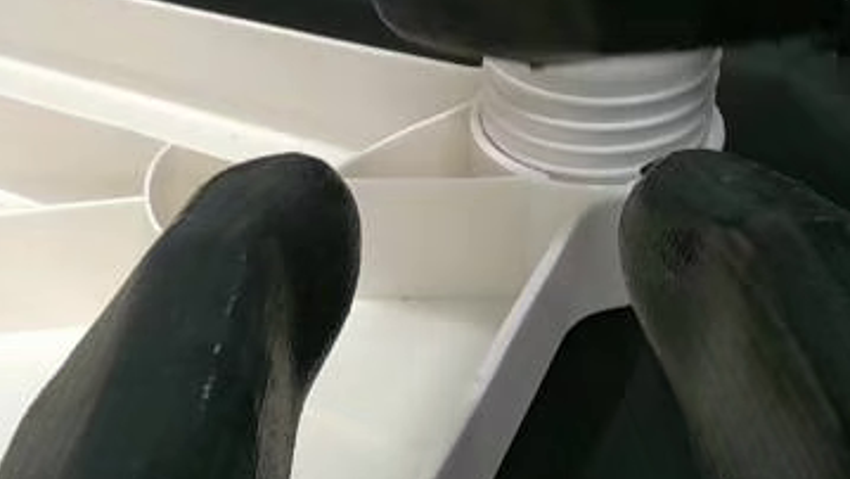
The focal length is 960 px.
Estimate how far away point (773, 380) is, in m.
0.07
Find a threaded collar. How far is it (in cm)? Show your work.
Location: (602, 107)
Opposite edges: (472, 125), (718, 116)
Size in pixels = √((718 − 472)² + (125 − 116)²) = 246 px
True size ≈ 5.2 cm
Distance from the camera = focal length × true size ÷ size in pixels = 960 × 5.2 ÷ 246 = 20.3 cm
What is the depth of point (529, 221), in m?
0.20
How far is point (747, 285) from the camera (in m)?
0.07
